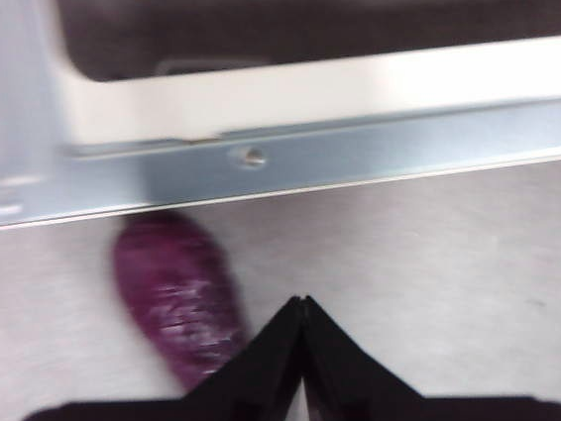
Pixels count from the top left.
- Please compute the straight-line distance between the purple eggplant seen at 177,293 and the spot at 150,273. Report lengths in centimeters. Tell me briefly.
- Around 1.3cm.
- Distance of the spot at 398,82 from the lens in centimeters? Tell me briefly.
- Approximately 15.4cm.
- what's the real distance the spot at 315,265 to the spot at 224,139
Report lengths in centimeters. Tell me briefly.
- It comes to 9.3cm.
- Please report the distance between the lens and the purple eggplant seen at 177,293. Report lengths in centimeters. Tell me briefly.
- Depth: 17.8cm.
